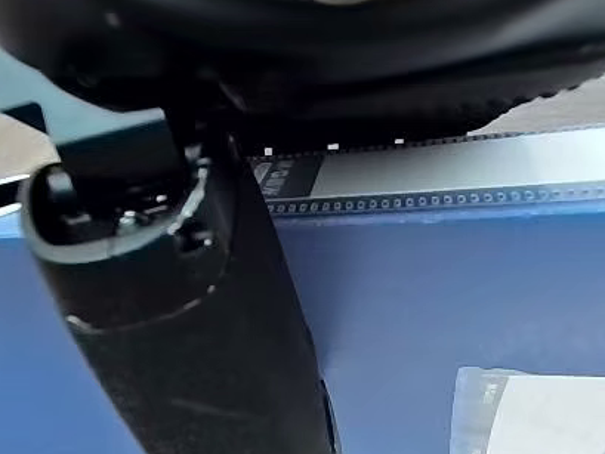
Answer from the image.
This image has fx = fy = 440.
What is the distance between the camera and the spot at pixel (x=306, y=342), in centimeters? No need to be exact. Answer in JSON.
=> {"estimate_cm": 7}
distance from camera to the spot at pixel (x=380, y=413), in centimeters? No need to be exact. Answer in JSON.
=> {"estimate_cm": 11}
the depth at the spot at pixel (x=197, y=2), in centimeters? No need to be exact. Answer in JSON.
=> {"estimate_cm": 5}
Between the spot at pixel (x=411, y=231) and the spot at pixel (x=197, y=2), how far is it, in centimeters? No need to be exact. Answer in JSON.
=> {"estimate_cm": 5}
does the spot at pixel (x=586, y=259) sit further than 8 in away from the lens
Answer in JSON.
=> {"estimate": false}
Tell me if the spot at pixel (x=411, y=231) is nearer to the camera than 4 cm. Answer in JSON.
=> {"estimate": false}
